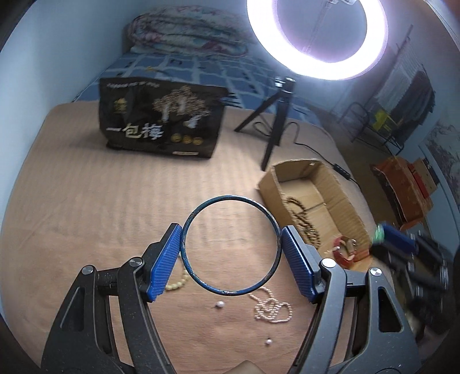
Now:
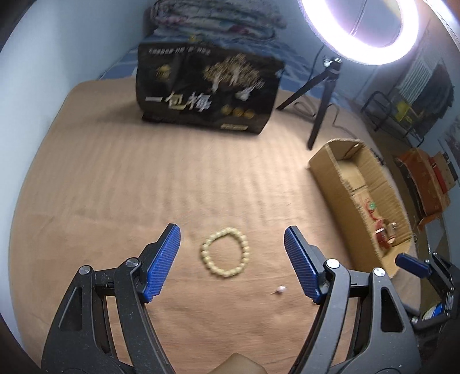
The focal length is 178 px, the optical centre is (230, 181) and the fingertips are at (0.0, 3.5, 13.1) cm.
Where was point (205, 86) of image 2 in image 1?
[157, 117]
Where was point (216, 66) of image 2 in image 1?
[165, 98]
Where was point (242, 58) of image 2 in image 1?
[187, 90]
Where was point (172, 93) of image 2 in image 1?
[128, 124]
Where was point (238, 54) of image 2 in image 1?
[183, 86]
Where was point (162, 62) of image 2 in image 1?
[119, 96]
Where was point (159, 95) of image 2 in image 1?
[118, 126]
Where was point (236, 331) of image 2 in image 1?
[181, 337]
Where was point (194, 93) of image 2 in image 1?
[147, 124]
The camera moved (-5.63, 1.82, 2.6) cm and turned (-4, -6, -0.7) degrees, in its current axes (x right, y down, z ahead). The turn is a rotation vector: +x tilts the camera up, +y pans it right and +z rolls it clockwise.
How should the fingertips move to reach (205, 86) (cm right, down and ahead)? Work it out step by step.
In image 1: (157, 117)
Lens distortion: too large to triangulate
Depth by eye ≈ 24.6 cm
Right of the camera ≈ -3.8 cm
Down from the camera ≈ -14.8 cm
From the fingertips = (right, down, depth) - fingertips = (-3.8, -14.8, 24.6) - (0.0, 3.5, 13.1) = (-3.8, -18.3, 11.5) cm
Between the fingers? no
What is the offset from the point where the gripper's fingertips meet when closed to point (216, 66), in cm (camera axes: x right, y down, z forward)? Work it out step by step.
In image 1: (165, 98)
Lens distortion: too large to triangulate
Depth by eye ≈ 22.2 cm
Right of the camera ≈ -2.0 cm
Down from the camera ≈ -17.0 cm
From the fingertips = (right, down, depth) - fingertips = (-2.0, -17.0, 22.2) - (0.0, 3.5, 13.1) = (-2.0, -20.5, 9.1) cm
Between the fingers? no
